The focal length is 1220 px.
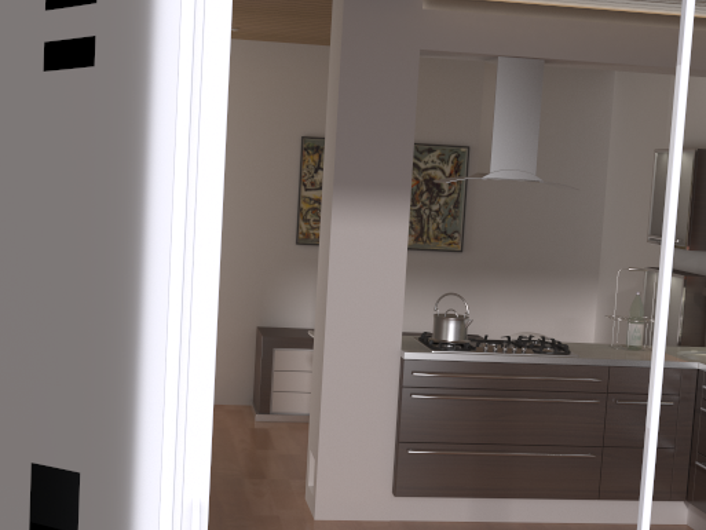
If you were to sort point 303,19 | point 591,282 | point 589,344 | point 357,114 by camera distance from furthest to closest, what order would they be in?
1. point 591,282
2. point 303,19
3. point 589,344
4. point 357,114

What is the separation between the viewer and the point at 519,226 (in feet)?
30.7

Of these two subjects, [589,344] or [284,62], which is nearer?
[589,344]

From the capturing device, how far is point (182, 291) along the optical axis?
264cm

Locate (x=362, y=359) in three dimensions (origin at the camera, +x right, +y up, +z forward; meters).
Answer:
(0.05, -0.49, 6.25)

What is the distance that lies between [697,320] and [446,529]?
2.15 m

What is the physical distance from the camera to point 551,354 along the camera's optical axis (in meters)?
6.38

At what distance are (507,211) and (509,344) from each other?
2.84 metres

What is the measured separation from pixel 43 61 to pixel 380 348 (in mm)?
3889

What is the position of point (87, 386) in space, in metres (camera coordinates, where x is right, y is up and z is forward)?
(-0.57, -0.26, 2.62)

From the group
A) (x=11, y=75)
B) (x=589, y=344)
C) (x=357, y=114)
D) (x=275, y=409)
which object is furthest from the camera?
(x=275, y=409)

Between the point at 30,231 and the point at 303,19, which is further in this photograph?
the point at 303,19

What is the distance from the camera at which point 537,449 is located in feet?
20.9

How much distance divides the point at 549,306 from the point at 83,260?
23.6 feet

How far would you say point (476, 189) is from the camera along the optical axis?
366 inches

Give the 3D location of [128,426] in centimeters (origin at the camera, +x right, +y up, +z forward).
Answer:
(-49, -35, 264)

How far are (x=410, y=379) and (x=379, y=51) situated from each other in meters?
1.66

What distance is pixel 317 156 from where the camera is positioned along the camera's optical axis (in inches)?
357

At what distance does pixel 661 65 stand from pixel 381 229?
1.69 m

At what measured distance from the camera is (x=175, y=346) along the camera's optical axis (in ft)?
8.69

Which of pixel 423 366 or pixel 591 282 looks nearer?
pixel 423 366

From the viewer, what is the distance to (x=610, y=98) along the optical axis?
939cm

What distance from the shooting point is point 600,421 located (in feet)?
21.0
